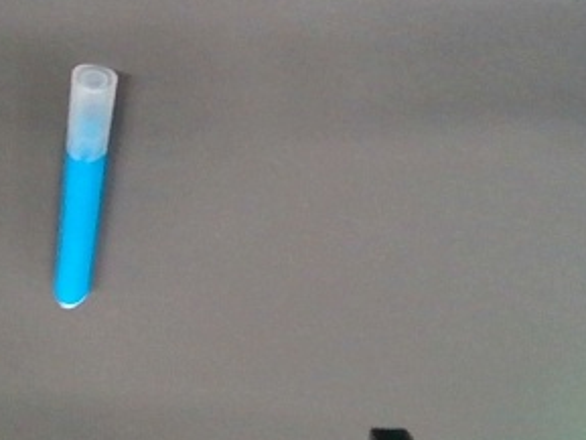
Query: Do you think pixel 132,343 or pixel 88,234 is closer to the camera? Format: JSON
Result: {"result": "pixel 88,234"}
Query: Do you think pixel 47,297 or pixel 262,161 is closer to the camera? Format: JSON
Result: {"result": "pixel 262,161"}
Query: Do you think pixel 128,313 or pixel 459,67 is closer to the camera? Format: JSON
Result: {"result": "pixel 459,67"}
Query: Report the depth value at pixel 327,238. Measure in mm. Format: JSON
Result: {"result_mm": 317}
